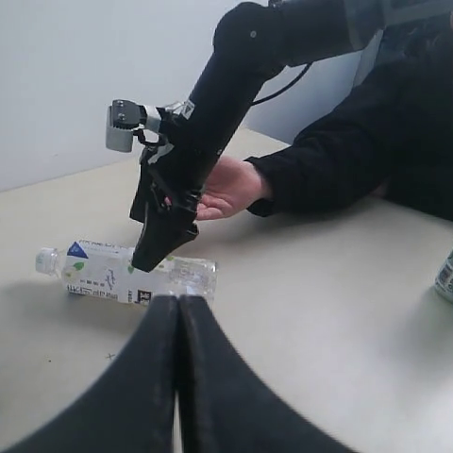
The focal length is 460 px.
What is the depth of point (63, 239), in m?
0.64
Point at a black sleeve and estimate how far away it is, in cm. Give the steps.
Pixel: (337, 160)
Opposite edges: (316, 120), (368, 194)
Apparent span = √((368 − 316)² + (194 − 120)²) = 90 px
Actual span ≈ 15.4 cm
Distance = focal length × actual span / apparent span = 460 × 15.4 / 90 = 78.7 cm
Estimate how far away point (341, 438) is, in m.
0.40
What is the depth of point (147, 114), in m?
0.40
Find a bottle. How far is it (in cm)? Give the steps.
Pixel: (96, 269)
Opposite edges: (35, 260), (214, 289)
Apparent span = √((214 − 35)² + (289 − 260)²) = 181 px
Actual span ≈ 20.6 cm
Distance = focal length × actual span / apparent span = 460 × 20.6 / 181 = 52.4 cm
